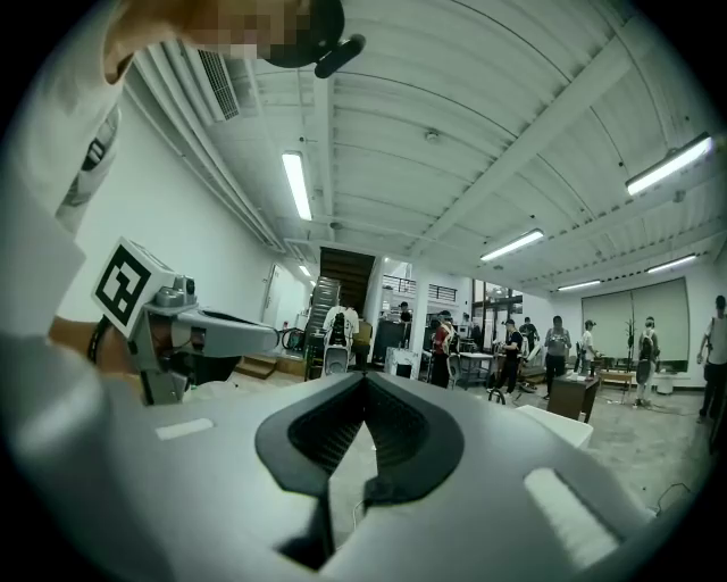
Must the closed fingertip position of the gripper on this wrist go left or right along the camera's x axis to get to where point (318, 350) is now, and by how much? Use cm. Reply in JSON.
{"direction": "left", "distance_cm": 78.7}

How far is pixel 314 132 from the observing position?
1.274 m

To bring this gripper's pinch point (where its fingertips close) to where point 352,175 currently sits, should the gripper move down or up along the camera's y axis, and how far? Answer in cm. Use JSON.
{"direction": "up", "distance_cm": 138.2}

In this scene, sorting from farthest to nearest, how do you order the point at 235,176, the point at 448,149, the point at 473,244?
the point at 473,244
the point at 235,176
the point at 448,149

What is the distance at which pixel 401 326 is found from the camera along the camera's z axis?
11.526ft

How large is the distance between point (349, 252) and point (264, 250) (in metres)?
2.000

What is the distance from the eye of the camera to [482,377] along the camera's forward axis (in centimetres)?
334.6

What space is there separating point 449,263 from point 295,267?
4.168 m

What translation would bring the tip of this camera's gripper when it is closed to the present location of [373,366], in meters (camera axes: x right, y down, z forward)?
(0.156, 1.541, 3.128)

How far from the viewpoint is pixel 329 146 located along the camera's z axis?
1310 mm

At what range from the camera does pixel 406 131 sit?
3.891ft

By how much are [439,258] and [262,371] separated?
407.6cm

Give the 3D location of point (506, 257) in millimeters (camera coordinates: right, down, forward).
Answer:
(2921, -615, 2946)

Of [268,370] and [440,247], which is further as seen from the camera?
[440,247]

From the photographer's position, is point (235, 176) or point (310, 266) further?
point (310, 266)

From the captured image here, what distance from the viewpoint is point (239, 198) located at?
1.894 m

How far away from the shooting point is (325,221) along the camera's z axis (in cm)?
286.8

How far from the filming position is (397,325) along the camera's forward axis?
3.512m

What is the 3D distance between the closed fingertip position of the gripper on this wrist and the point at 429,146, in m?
1.915

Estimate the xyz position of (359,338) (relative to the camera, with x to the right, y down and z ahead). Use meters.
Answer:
(-0.114, 0.946, 3.077)

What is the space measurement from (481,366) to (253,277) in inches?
221.35

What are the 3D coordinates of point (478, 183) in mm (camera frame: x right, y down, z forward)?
(1233, -1129, 1495)

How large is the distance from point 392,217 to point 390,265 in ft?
7.797

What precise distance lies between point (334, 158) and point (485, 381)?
509.3cm

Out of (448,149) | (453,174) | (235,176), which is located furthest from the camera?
(235,176)

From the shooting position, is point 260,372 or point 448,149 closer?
point 448,149

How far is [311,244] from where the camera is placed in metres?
3.404
